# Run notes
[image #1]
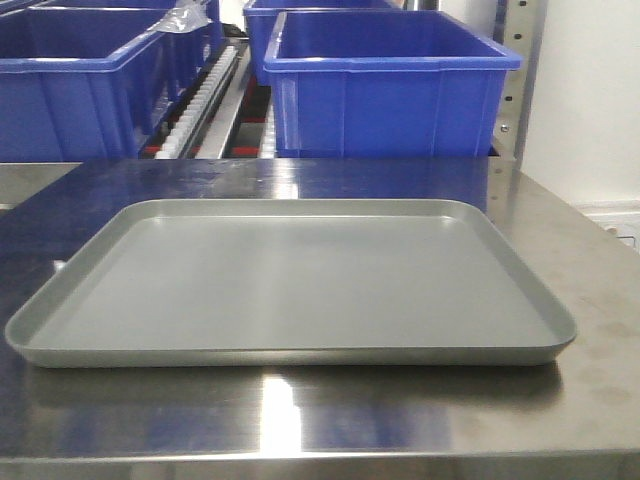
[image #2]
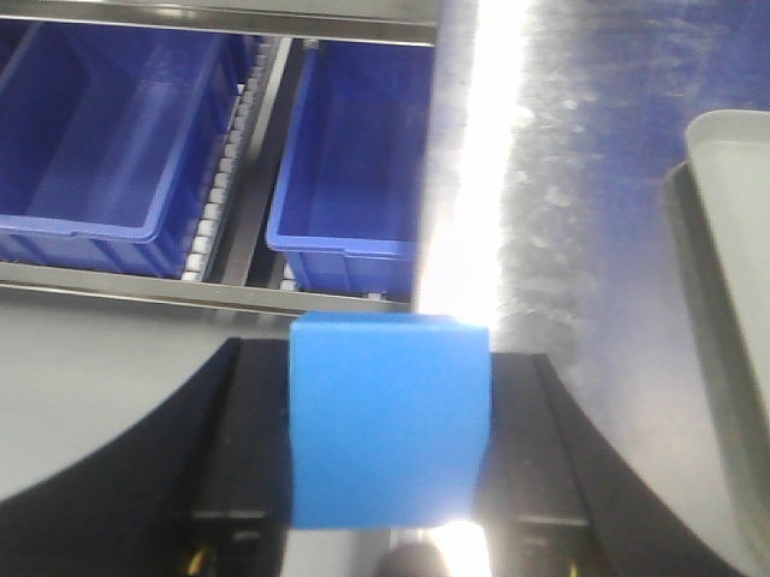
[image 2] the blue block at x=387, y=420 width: 3.3 centimetres
